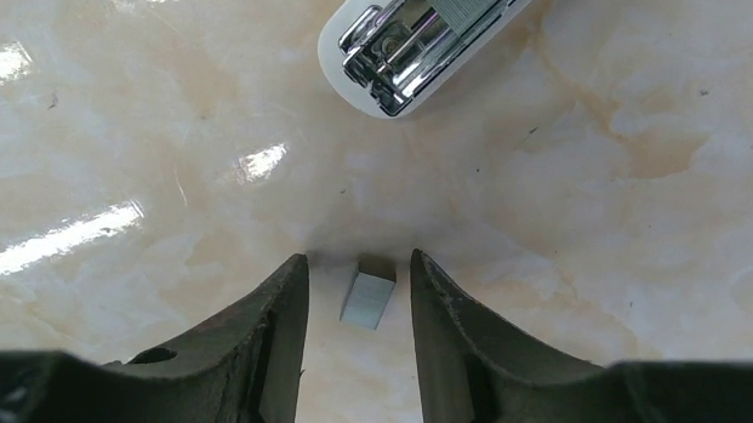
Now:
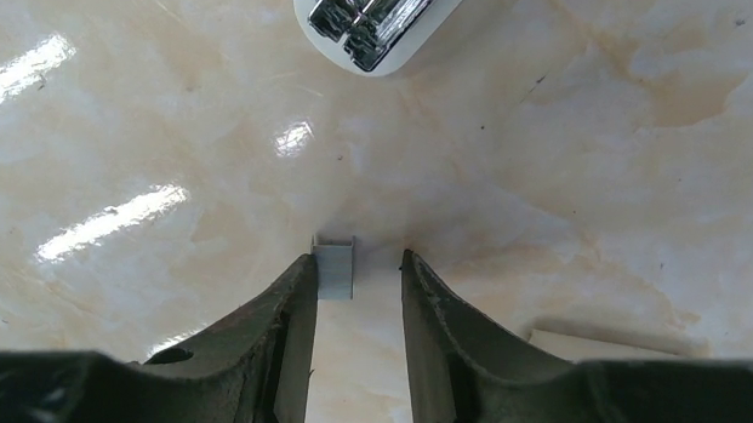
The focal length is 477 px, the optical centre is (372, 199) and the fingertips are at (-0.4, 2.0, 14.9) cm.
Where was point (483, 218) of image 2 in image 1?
[472, 255]
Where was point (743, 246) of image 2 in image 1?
[702, 290]
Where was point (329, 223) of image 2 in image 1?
[326, 254]
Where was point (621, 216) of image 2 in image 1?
[597, 257]
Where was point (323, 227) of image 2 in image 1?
[321, 257]
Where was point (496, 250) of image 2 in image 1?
[483, 284]
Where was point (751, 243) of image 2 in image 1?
[709, 286]
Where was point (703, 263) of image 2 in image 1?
[668, 304]
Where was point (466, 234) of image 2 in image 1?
[455, 269]
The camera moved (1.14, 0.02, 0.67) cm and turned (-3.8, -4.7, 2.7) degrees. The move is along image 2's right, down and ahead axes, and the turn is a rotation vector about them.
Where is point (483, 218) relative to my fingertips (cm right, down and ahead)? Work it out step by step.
Match in image 1: (472, 255)
Lens distortion: small
Without the rotation = (472, 255) rotated by (3.8, 4.7, -2.7) degrees = (515, 218)
Shift in x = 515 - 483 = 32 px
Pixels from centre = 515 - 372 = 143 px
Depth = (focal length · move right - pixels from centre · move ahead) / shift = (477 · 1.14 - 143 · 0.67) / 32 = (543.78 - 95.81) / 32 = 447.97 / 32 = 14.0 cm
Right of the camera = (x - centre x) · depth / focal length = (483 - 372) · 14.0 / 477 = 3.3 cm
Down from the camera = (y - centre y) · depth / focal length = (218 - 199) · 14.0 / 477 = 0.6 cm
From the fingertips = (right, down, depth) - fingertips = (3.3, 0.6, 14.0) - (-0.4, 2.0, 14.9) = (3.7, -1.4, -0.9) cm
If I closed now, would that point be between the fingertips? maybe
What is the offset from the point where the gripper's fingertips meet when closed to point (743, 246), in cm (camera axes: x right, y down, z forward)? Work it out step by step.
Match in image 1: (702, 290)
Lens distortion: small
Without the rotation = (702, 290) rotated by (3.8, 4.7, -2.7) degrees = (763, 245)
Shift in x = 763 - 743 = 20 px
Pixels from centre = 763 - 372 = 391 px
Depth = (focal length · move right - pixels from centre · move ahead) / shift = (477 · 1.14 - 391 · 0.67) / 20 = (543.78 - 261.97) / 20 = 281.81 / 20 = 14.1 cm
Right of the camera ≈ 11.2 cm
Down from the camera ≈ 1.4 cm
From the fingertips = (right, down, depth) - fingertips = (11.2, 1.4, 14.1) - (-0.4, 2.0, 14.9) = (11.6, -0.6, -0.8) cm
If I closed now, would that point be between the fingertips? no
